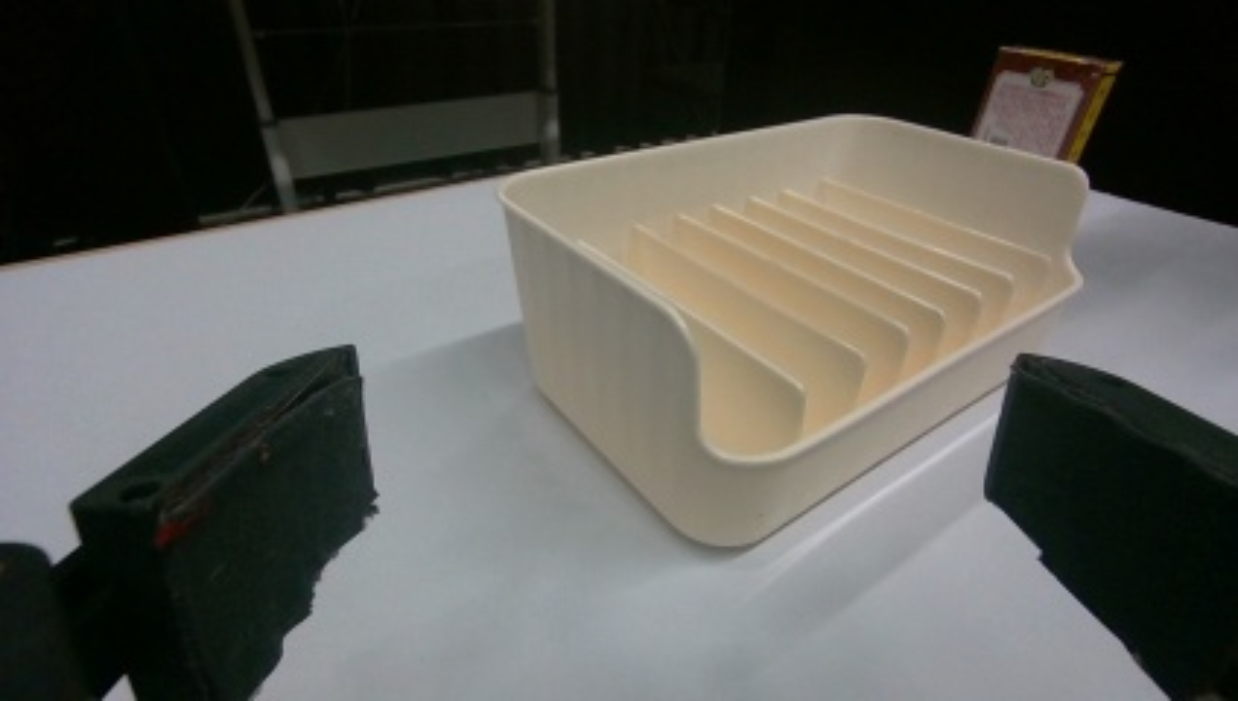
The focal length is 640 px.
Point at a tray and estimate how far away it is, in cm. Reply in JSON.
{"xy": [614, 319], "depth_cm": 19.4}
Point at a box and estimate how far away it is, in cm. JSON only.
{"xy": [1049, 97], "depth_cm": 37.1}
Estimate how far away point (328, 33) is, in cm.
160.1
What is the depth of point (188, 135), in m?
1.54
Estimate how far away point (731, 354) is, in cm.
20.9
